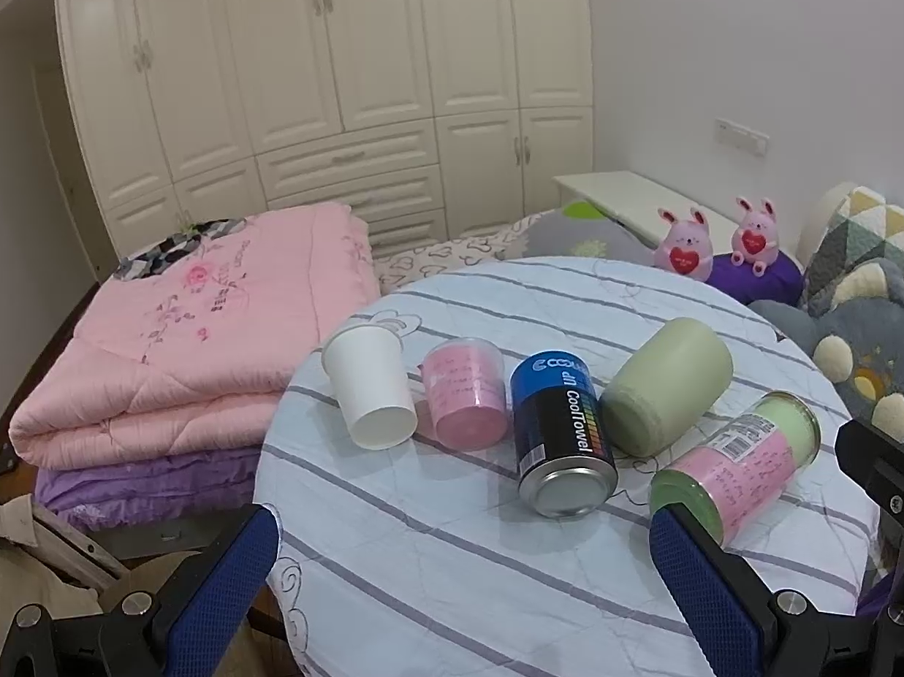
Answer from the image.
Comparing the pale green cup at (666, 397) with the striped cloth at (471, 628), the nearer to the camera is the striped cloth.
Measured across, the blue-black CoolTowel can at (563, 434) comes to 5.8 centimetres.
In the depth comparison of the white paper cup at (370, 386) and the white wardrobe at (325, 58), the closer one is the white paper cup.
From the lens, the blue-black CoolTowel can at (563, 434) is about 26.7 centimetres away.
